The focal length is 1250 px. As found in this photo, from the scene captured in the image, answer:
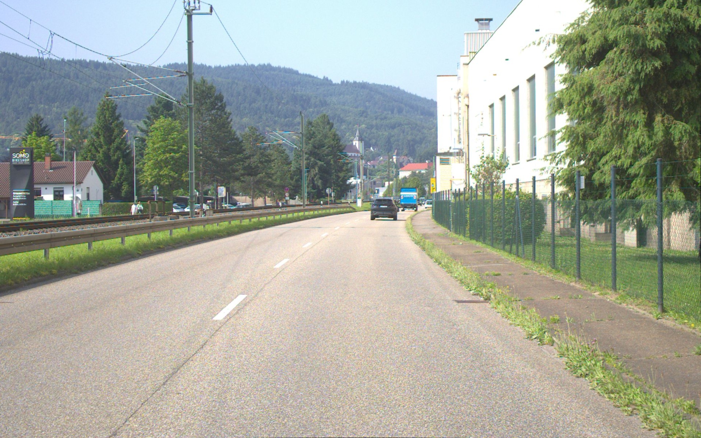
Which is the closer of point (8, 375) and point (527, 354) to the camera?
point (8, 375)

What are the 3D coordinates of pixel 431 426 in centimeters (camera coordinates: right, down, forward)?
(56, 142, 840)

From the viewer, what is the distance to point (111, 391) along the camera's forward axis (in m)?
9.79

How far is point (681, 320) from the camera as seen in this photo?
1465 cm

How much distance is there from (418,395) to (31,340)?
5087mm

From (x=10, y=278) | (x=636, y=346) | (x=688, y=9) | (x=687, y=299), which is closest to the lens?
(x=636, y=346)

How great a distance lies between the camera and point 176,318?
15.7 meters

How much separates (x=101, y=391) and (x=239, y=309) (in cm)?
733

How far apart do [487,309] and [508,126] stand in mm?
56643

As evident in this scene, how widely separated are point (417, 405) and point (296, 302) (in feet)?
30.3

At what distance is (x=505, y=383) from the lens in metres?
10.5

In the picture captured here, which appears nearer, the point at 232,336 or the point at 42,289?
the point at 232,336

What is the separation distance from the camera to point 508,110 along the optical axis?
73.5 meters

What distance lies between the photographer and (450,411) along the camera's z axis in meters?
9.09

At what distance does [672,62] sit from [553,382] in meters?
8.24

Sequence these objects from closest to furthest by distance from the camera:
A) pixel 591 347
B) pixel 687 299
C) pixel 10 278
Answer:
pixel 591 347 → pixel 687 299 → pixel 10 278

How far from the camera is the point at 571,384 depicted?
1055 centimetres

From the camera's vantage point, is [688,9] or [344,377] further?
[688,9]

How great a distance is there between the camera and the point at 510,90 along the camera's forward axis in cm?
7292

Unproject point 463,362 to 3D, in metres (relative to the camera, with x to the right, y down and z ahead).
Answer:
(1.09, 1.38, 11.80)

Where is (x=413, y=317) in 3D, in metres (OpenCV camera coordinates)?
(0.85, 1.33, 16.28)

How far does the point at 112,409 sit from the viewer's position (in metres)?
8.94

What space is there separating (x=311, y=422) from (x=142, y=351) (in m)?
4.17
